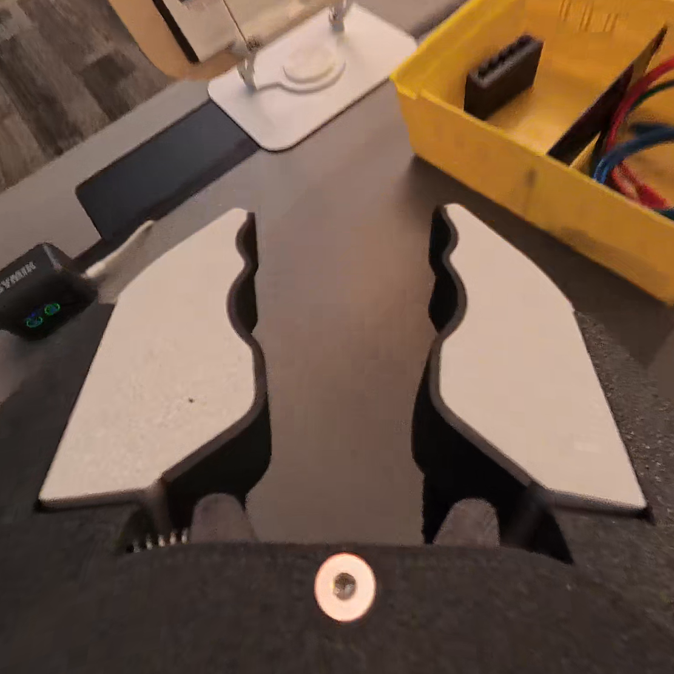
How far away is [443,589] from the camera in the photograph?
0.055m

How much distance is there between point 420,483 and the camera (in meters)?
0.375

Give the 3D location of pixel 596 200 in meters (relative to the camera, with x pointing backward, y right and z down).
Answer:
(-0.327, 0.184, -0.099)

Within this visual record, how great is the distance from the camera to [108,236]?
0.507 meters

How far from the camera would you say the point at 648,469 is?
0.225 feet

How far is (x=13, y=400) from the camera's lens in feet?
0.253

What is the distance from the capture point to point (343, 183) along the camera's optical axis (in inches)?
18.79

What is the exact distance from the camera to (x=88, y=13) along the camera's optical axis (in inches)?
74.80

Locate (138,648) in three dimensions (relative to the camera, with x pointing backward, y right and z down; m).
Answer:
(-0.052, -0.018, 0.027)

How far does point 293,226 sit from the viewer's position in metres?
0.470

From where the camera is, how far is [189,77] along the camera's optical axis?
37.9 centimetres

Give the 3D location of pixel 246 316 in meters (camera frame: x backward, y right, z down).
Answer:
(-0.104, -0.019, -0.006)
